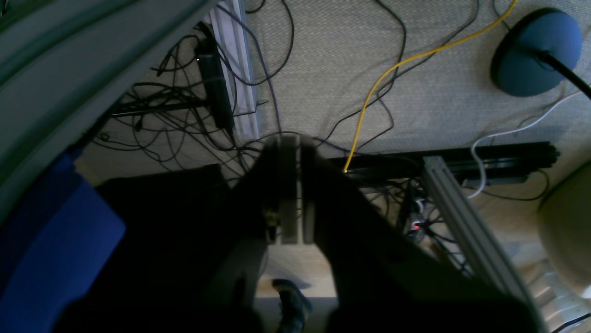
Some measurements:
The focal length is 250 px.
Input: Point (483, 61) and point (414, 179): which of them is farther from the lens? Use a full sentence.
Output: Given point (483, 61) and point (414, 179), the farther one from the lens is point (414, 179).
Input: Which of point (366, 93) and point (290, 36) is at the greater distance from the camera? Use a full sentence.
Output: Given point (366, 93) and point (290, 36), the farther one from the lens is point (366, 93).
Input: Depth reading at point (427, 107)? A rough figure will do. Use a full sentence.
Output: Measured from the camera, point (427, 107) is 68 cm away.
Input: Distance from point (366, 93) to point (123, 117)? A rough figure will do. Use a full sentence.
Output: Point (366, 93) lies at a distance from point (123, 117) of about 66 cm.
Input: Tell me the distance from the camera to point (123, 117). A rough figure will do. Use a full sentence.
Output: The camera depth at point (123, 117) is 70 cm.
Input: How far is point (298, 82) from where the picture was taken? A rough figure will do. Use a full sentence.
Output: Point (298, 82) lies at roughly 63 cm from the camera.
